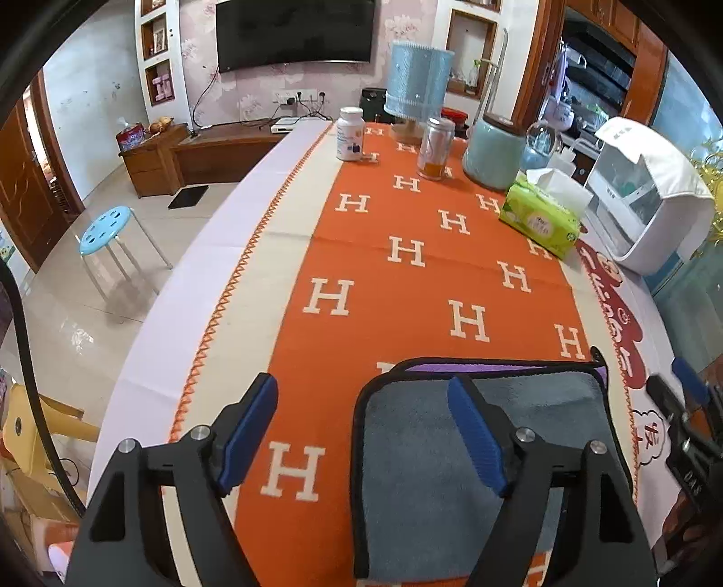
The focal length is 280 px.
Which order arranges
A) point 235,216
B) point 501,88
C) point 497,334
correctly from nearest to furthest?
point 497,334 < point 235,216 < point 501,88

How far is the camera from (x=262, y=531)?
0.151 meters

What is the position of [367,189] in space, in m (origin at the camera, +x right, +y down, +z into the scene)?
(0.011, -0.183, 0.411)

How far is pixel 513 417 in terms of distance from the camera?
0.209m

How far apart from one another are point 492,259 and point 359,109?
1.140 feet

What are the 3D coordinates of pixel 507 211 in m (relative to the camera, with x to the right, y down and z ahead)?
(0.233, -0.150, 0.378)

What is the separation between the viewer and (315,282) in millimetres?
294

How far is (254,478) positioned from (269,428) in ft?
0.150

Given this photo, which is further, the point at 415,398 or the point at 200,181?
the point at 200,181

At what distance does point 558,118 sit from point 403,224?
1.518 m

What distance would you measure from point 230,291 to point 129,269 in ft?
5.169

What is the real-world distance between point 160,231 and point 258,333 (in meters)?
1.768

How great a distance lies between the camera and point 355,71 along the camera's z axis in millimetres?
1354

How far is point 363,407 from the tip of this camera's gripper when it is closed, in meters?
0.083

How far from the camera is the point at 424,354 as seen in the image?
0.254 meters

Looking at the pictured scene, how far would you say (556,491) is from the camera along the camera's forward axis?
16.0 centimetres

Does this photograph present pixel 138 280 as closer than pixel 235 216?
No

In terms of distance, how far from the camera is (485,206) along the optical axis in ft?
1.374

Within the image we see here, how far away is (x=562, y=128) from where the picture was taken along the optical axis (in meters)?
1.013

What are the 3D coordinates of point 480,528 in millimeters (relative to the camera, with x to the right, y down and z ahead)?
(93, 171, 147)

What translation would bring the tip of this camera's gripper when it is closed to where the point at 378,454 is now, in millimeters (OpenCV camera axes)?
(14, 75, 56)

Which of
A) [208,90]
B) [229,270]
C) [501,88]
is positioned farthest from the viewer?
[208,90]

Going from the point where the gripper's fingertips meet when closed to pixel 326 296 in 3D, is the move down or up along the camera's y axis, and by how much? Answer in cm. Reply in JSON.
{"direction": "up", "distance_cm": 4.5}

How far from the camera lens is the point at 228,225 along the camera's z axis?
0.346m

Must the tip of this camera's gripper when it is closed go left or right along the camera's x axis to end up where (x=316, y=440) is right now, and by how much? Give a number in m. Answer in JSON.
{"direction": "left", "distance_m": 0.034}

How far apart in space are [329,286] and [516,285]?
0.769 ft

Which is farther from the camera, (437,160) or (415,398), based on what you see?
(437,160)
